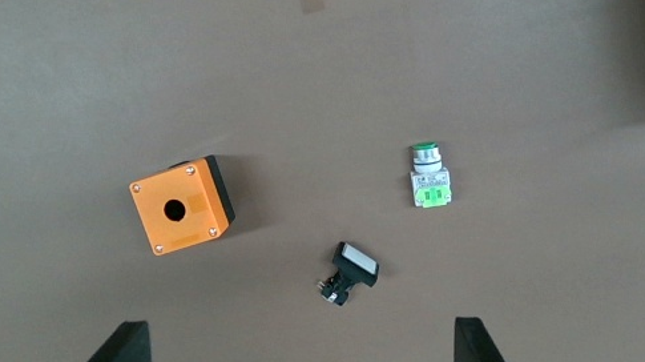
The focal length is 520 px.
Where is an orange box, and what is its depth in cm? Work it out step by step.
Location: (181, 202)
Endpoints: (170, 168), (196, 243)
Span in pixels = √((196 - 170)² + (243 - 168)²) = 79 px
Actual span ≈ 7.8 cm
Distance = focal length × actual span / span in pixels = 520 × 7.8 / 79 = 51.3 cm
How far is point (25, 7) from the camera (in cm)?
54.4
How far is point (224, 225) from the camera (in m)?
0.51
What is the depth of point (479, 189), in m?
0.55
